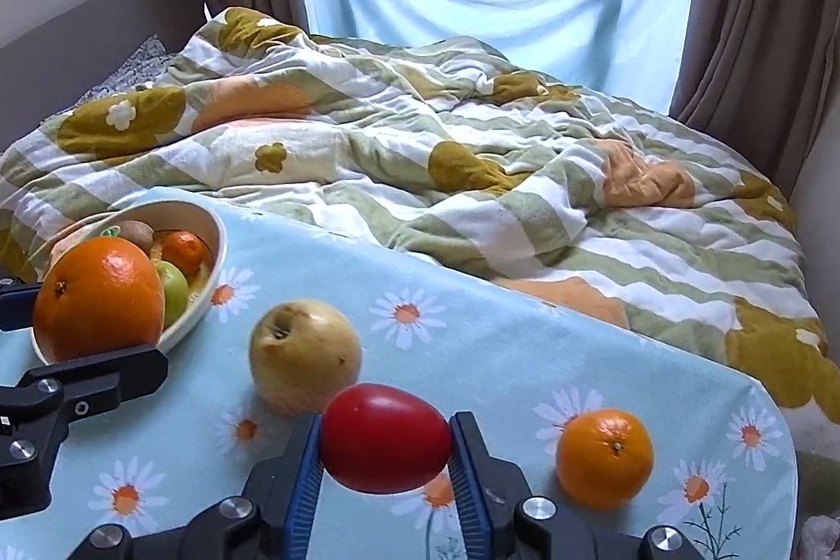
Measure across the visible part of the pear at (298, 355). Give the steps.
Real size ≈ 6.7 cm
Opposite edges: (249, 363), (361, 347)
Size in pixels = √((361 − 249)² + (363 − 347)²) = 113 px
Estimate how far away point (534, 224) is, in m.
0.562
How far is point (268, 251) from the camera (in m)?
0.370
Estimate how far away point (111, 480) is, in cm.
24.4
